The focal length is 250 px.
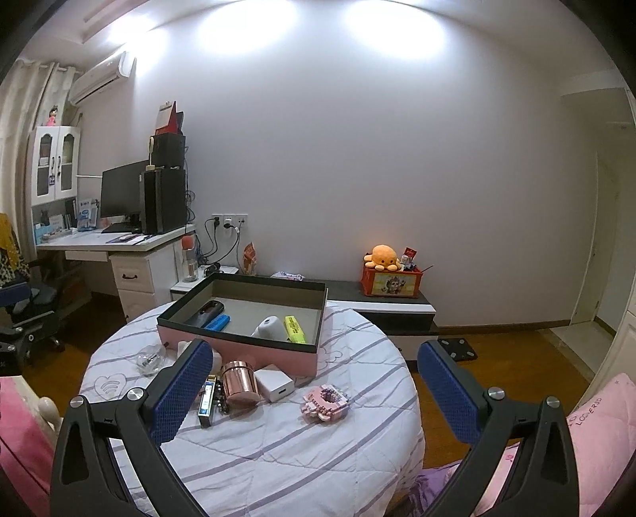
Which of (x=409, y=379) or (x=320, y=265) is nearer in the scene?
(x=409, y=379)

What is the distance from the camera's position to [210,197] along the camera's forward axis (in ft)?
4.541

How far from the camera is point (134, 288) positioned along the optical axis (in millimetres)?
1022

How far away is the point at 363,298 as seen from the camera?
1.309m

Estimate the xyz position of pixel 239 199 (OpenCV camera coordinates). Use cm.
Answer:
(-44.7, -44.2, 138.6)

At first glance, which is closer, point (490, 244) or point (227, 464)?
point (227, 464)

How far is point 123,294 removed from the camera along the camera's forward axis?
1.038m

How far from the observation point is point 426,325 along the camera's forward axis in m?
1.206

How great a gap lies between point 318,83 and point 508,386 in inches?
85.42

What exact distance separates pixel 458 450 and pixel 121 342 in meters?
1.281

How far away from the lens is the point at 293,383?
1.006 ft

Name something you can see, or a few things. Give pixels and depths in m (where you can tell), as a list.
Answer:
- copper tin [237, 382]: 0.269 m
- round table [278, 437]: 0.233 m
- pink box [239, 346]: 0.337 m
- pink brick ring [326, 402]
- orange plush [383, 256]: 1.268 m
- low bench [389, 306]: 1.219 m

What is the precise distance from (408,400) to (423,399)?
1.009 meters

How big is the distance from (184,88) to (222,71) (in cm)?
29.0

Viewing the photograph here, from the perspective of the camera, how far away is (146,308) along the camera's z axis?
1.065 m

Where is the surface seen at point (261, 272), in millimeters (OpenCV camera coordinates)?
(-330, -2, 1534)

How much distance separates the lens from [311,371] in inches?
13.25

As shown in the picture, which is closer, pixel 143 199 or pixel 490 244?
pixel 143 199
